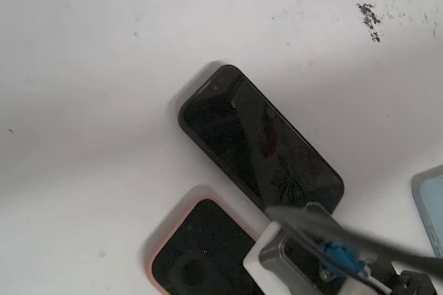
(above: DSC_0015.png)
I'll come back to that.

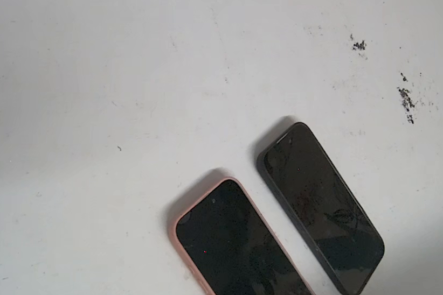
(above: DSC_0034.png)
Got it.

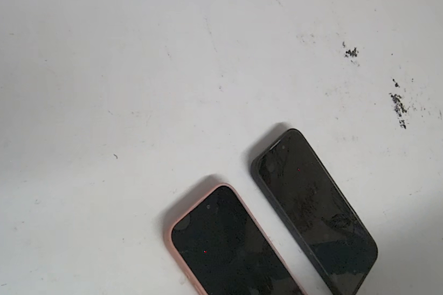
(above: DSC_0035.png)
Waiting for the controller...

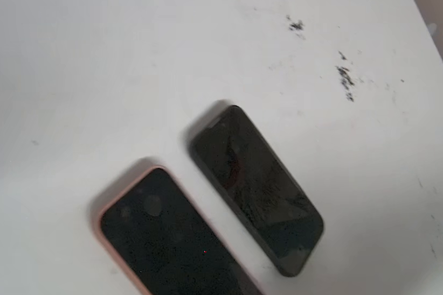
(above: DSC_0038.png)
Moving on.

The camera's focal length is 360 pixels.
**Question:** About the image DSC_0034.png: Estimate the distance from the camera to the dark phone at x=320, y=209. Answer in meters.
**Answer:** Somewhere near 0.335 m.

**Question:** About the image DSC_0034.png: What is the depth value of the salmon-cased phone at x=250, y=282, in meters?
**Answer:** Roughly 0.280 m from the viewpoint.

